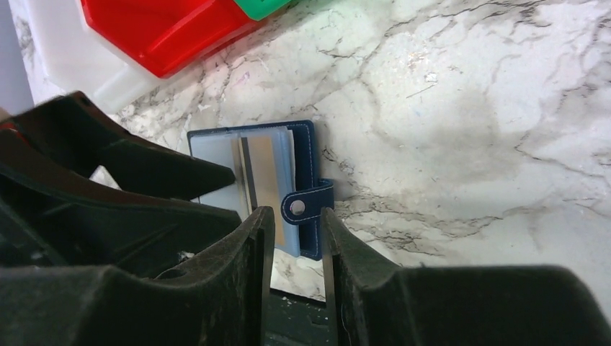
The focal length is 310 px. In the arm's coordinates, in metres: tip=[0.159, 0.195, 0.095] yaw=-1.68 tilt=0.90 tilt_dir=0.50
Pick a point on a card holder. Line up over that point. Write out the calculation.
Card holder: pixel (304, 202)
Spot straight below the gripper: (371, 183)
Gap right in the image ≈ -0.032 m
Gap up in the image ≈ -0.011 m
Image right, in the arm's axes = (cos(yaw), sin(yaw)) = (cos(-1.68), sin(-1.68)) = (-0.109, -0.994)
Image up, in the arm's axes = (-sin(yaw), cos(yaw)) = (0.994, -0.109)
Move = gap right × image right + gap up × image up = -0.032 × (-0.109, -0.994) + (-0.011) × (0.994, -0.109) = (-0.007, 0.033) m
New position = tip + move = (0.159, 0.195) + (-0.007, 0.033) = (0.152, 0.228) m
Length of the move = √((-0.007)² + 0.033²) = 0.034 m
Lined up to begin with (within 0.02 m)? 0.034 ≥ 0.02, so no
